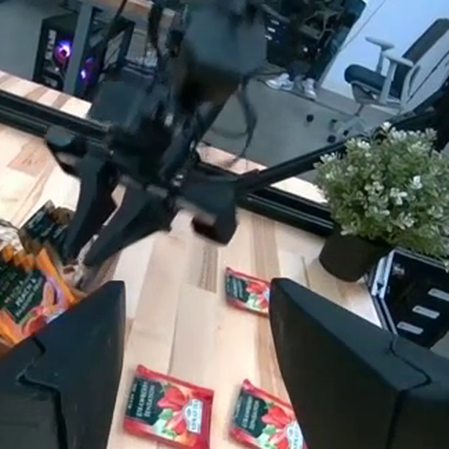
**How wide is the red tea sachet @ 167,404 from the gripper's point of view?**
7.3 centimeters

